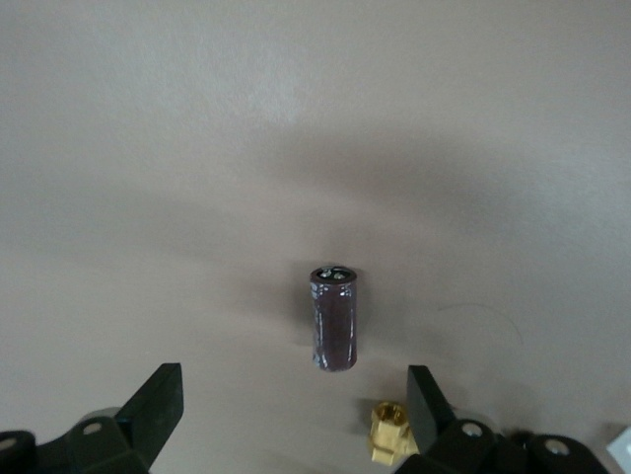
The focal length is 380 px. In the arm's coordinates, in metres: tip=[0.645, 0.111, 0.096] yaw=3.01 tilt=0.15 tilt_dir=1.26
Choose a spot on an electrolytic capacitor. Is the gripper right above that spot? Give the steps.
Electrolytic capacitor: at (333, 283)
Spot straight below the gripper: (307, 297)
Gap right in the picture ≈ 0.019 m
Gap up in the picture ≈ 0.020 m
Picture right, in the arm's axes = (cos(yaw), sin(yaw)) = (cos(3.01), sin(3.01)) = (-0.991, 0.131)
Picture up, in the arm's axes = (-sin(yaw), cos(yaw)) = (-0.131, -0.991)
Move = gap right * picture right + gap up * picture up = 0.019 * (-0.991, 0.131) + 0.020 * (-0.131, -0.991) = (-0.021, -0.017) m
Target = tip + move = (0.645, 0.111) + (-0.021, -0.017) = (0.624, 0.094) m
Distance to move = sqrt((-0.021)^2 + (-0.017)^2) = 0.027 m
Lined up (within 0.02 m)? 0.027 >= 0.02, so no
